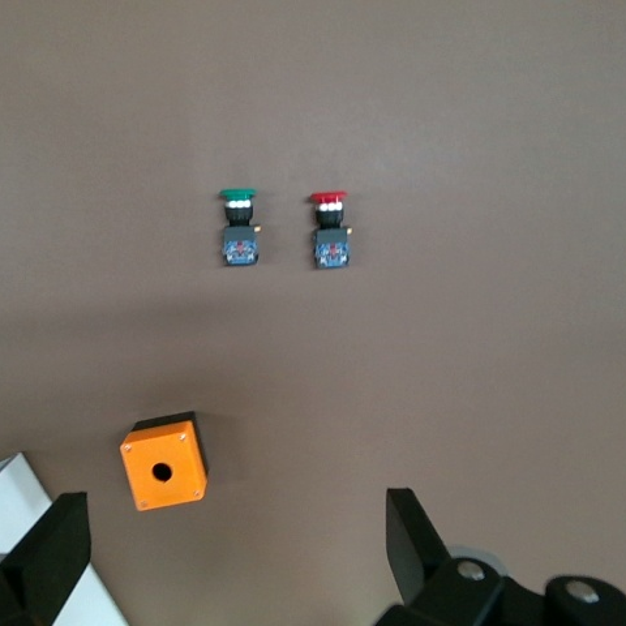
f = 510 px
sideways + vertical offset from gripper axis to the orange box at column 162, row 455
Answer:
10.1 cm to the left; 13.1 cm down
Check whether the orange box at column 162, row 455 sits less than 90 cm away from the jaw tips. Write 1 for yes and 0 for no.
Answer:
1
